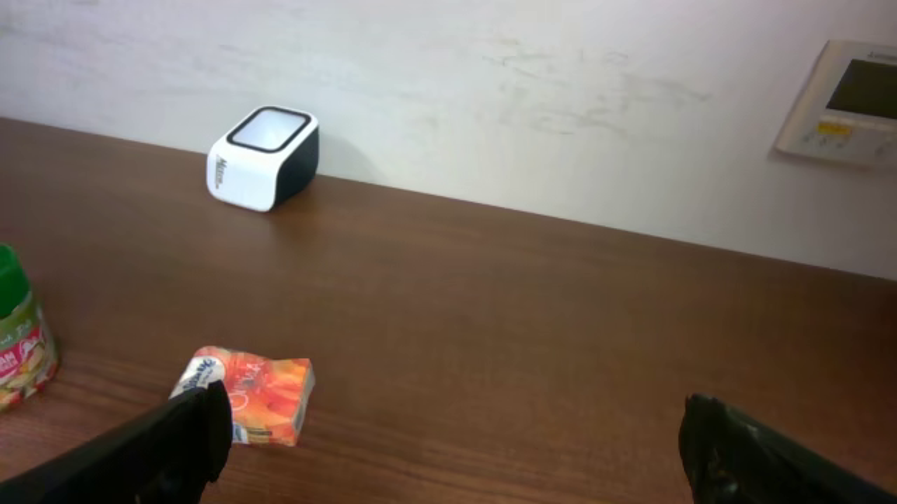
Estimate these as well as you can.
[request] If you cut out the packet at pixel (x=269, y=384) and the green jar and pasted them in a row keeping their left-to-right order, which would be leftmost, the green jar or the packet at pixel (x=269, y=384)?
A. the packet B. the green jar
[reply] B.
[request] Suppose I rotate this shot 90° counterclockwise to make it portrait. Will the green jar sit lower or higher in the frame than the packet at pixel (x=269, y=384)?
A. lower B. higher
[reply] A.
